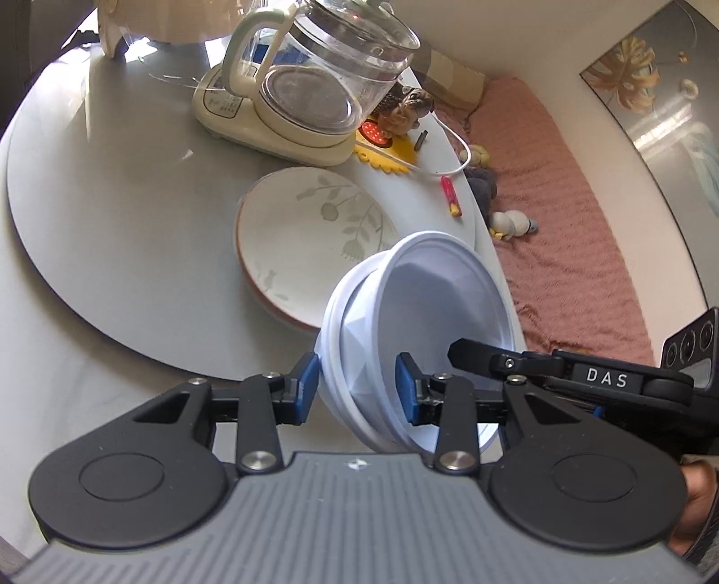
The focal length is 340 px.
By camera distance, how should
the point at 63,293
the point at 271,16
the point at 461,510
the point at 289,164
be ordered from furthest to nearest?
the point at 289,164, the point at 271,16, the point at 63,293, the point at 461,510

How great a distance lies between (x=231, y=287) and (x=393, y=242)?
0.20 meters

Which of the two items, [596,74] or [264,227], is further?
[596,74]

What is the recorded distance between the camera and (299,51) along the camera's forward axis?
0.30m

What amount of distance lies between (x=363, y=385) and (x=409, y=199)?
16.99 inches

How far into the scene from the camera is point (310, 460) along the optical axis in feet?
0.20

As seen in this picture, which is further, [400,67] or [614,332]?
[614,332]

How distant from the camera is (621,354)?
1102mm

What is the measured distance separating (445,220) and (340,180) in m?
0.23

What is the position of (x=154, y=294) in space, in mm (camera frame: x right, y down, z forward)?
(-179, 8, 274)

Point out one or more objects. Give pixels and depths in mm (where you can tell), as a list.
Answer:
- white bowls (417, 324): 195 mm
- glass kettle (324, 76)
- round grey turntable (112, 224): 268 mm
- pink blanket (552, 202): 1390 mm

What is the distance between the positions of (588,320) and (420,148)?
115.9 centimetres

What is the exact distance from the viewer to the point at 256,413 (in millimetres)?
82

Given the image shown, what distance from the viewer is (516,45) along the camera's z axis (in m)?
1.41

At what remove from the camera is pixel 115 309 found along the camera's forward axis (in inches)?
9.77

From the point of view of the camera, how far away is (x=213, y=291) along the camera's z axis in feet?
1.00

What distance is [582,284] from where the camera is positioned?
126.3 centimetres

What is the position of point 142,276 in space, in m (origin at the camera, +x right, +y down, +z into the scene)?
(-0.192, -0.007, 0.272)
